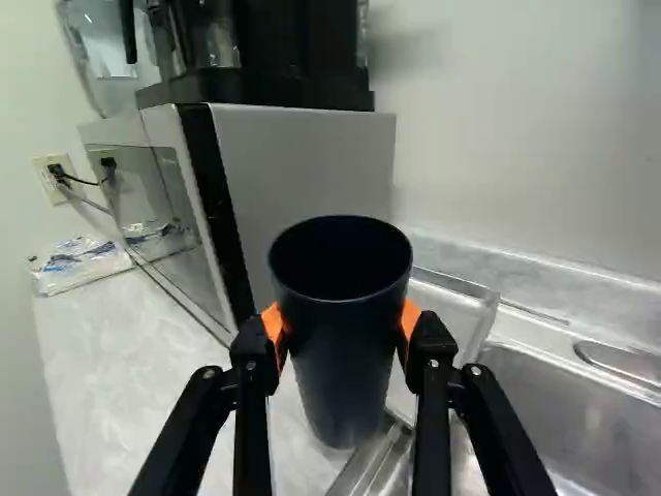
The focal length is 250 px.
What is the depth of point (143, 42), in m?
0.405
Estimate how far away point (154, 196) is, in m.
0.314
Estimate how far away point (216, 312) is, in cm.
33.2
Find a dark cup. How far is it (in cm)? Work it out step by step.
Location: (341, 268)
Opposite edges: (332, 216), (375, 428)
Size in pixels = √((375 - 332)² + (428 - 216)²) = 216 px
Physical size ≈ 16.6 cm
Distance = focal length · physical size / size in pixels = 250 · 16.6 / 216 = 19.2 cm
